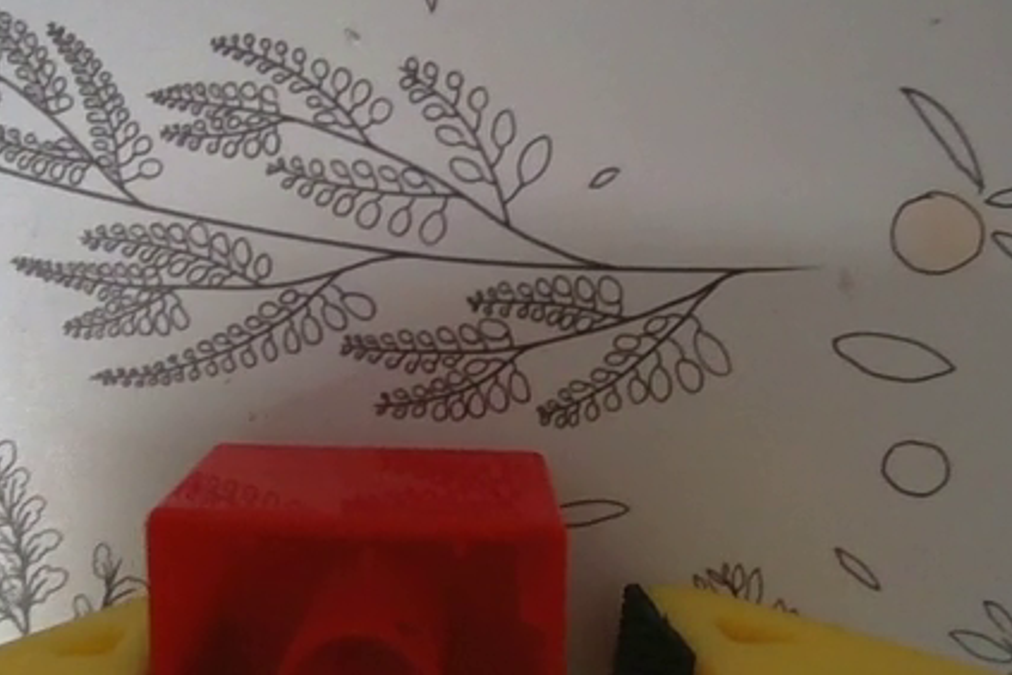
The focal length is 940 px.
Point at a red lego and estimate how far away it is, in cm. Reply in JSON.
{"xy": [360, 601], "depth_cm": 7.1}
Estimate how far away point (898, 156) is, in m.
0.087
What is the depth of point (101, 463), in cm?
9.5
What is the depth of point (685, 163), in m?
0.088
